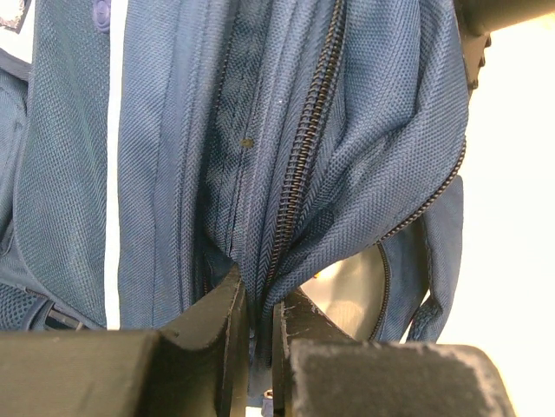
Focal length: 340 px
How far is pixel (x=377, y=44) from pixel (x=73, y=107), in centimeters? Around 13 cm.
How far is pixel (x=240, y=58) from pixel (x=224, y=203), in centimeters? Around 4 cm.
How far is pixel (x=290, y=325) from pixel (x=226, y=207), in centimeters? Around 4 cm.
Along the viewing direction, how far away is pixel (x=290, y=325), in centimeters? 8 cm from the camera.
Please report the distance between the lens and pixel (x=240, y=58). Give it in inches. Roughly 4 in.
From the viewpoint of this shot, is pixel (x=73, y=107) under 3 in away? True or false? False.
